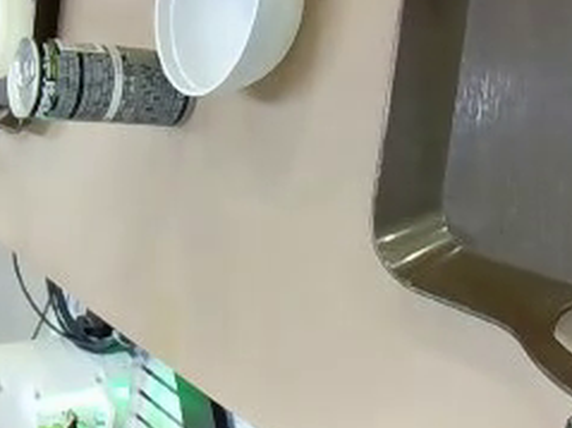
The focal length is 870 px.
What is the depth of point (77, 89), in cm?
52.6
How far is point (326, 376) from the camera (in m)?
0.460
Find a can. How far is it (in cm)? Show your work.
Position in the image: (56, 82)
Opposite edges: (98, 120), (102, 46)
Span in pixels = √((102 − 98)² + (120 − 46)²) = 74 px
Actual span ≈ 4.7 cm
Distance = focal length × actual span / span in pixels = 870 × 4.7 / 74 = 55.3 cm
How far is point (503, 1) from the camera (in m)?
0.365
